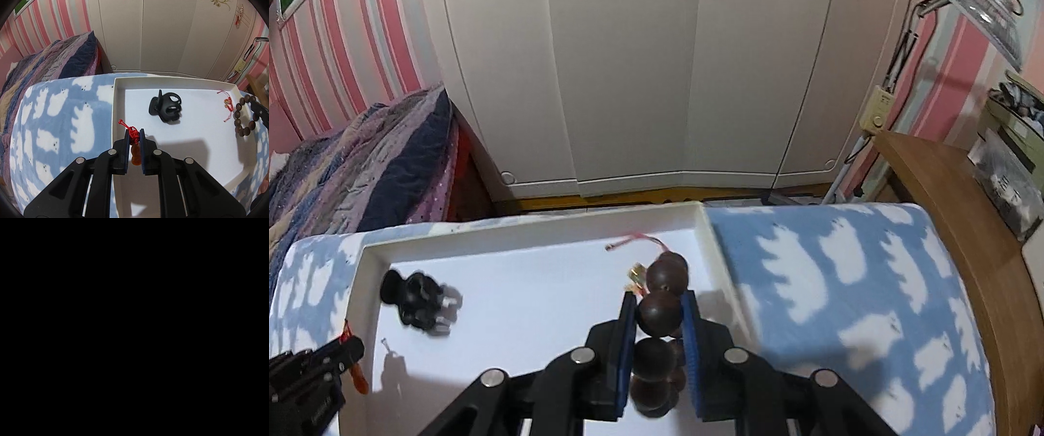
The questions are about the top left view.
Question: Tell me the distance from the viewpoint to the orange gourd charm at (135, 155). [cm]
Answer: approx. 10.9 centimetres

Question: What distance is the blue blanket at (55, 127) from the camera at (cm)?
Answer: approx. 15.8 centimetres

Question: How far from the camera would you say the white tray at (113, 117) is (cm)?
Answer: approx. 14.0 centimetres

Question: Identify the one closer to the camera: the surface at (137, 123) or the surface at (158, 22).
Answer: the surface at (137, 123)

Question: Can you estimate how far the surface at (137, 123) is from the blue blanket at (55, 127) (cm)?
Answer: approx. 16.1 centimetres

